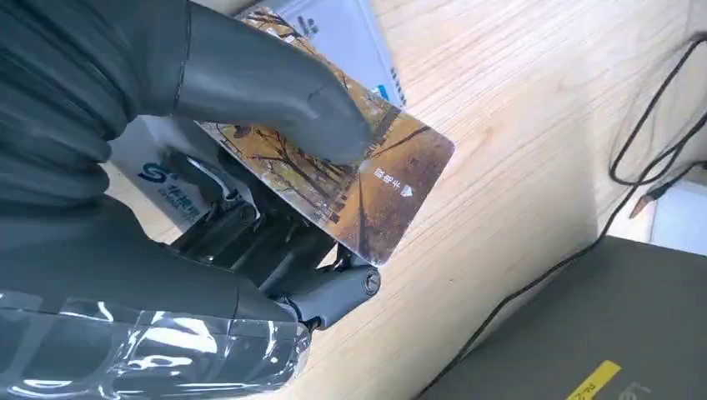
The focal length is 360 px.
### I need to know: is the spot at (x=491, y=362) over 200 mm from the camera? Reply YES or NO.
YES

### I want to know how far the spot at (x=419, y=317) is from the camera. Use millimeters.
~312 mm

### Distance of the spot at (x=467, y=67) from the lens (millimeters)?
~228 mm

### hey which is further back, the spot at (x=659, y=335) or the spot at (x=186, y=212)
The spot at (x=659, y=335)

### distance from camera to the spot at (x=357, y=349) (millimeters)?
~287 mm

